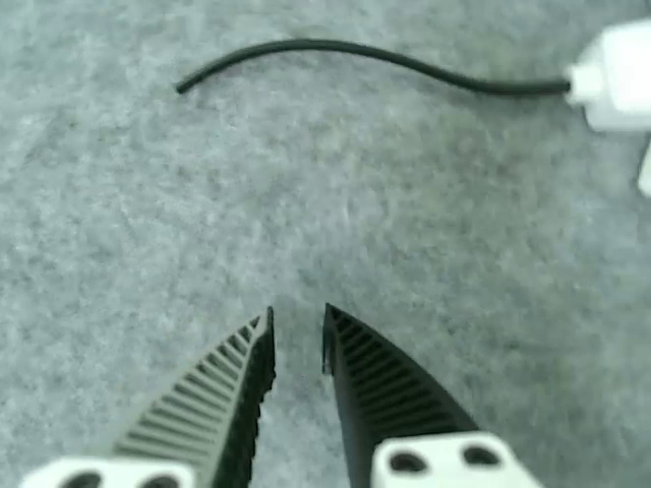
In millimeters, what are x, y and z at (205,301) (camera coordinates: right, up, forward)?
(-37, -18, 146)

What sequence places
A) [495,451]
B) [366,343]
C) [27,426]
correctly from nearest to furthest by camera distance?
[495,451] → [366,343] → [27,426]

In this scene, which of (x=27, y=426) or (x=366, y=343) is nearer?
(x=366, y=343)

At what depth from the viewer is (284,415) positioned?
0.14 meters

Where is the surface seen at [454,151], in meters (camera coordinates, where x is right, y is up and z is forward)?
(0.043, 0.031, 0.152)

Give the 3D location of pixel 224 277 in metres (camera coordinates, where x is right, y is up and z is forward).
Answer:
(-0.032, -0.010, 0.146)

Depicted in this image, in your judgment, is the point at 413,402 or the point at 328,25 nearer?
the point at 413,402

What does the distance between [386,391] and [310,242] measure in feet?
0.21

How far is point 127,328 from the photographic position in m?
0.14

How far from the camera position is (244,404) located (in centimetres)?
9.2

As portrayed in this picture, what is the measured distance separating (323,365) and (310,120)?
0.259 feet

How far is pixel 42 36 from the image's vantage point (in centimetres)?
15.2

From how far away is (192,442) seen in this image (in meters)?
0.08

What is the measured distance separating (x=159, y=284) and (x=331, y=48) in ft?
0.31

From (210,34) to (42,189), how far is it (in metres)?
0.07

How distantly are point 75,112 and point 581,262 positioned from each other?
0.17m

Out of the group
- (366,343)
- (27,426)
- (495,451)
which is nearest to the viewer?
(495,451)

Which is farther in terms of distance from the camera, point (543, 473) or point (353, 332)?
point (543, 473)

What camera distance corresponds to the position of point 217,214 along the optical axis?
0.485 ft

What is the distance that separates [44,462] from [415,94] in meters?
0.17

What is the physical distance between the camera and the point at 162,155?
0.15m

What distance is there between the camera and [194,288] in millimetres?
146

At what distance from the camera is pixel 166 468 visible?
0.233 feet
